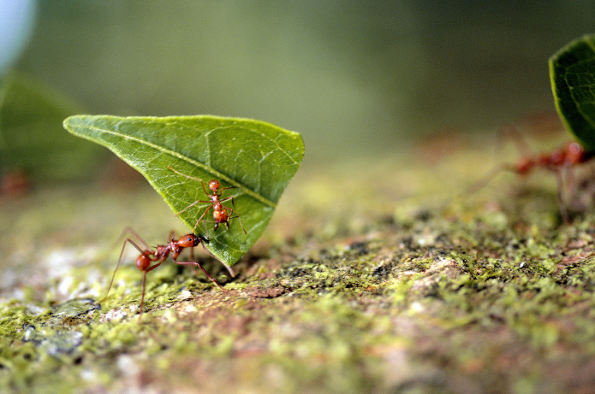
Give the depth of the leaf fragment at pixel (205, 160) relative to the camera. 0.047 meters
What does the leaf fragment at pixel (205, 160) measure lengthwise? 0.022 meters
